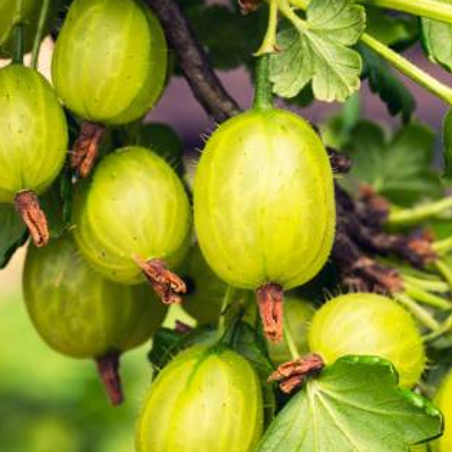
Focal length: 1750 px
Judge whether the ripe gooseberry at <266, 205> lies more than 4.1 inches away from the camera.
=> Yep.
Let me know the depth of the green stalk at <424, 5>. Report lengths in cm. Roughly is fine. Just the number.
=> 24
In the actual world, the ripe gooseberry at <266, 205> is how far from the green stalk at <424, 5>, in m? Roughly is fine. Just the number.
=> 0.04
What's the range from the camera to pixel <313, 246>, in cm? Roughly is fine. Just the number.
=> 23
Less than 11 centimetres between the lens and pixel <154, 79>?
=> Nope.
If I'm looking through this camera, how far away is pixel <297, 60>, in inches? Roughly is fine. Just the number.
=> 9
